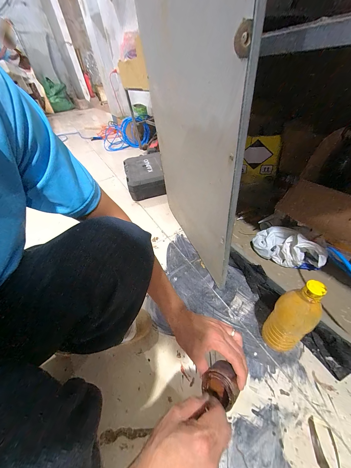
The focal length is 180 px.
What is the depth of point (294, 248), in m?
0.548
